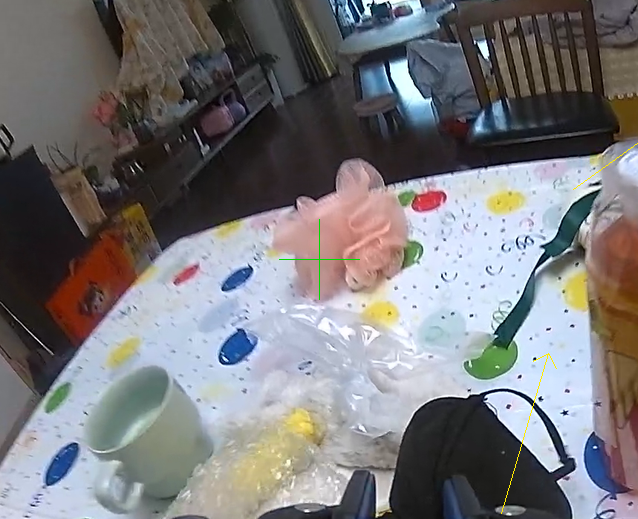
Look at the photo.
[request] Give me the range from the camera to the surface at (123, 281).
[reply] 2.61m
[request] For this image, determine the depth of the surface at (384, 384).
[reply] 0.36m
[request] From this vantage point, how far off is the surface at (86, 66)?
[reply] 3.14m
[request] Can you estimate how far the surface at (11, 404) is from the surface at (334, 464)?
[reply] 2.19m
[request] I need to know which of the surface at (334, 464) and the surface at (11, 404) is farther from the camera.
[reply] the surface at (11, 404)
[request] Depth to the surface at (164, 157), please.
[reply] 3.32m
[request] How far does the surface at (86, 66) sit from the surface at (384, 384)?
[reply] 3.44m
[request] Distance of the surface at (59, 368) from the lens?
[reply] 2.26m
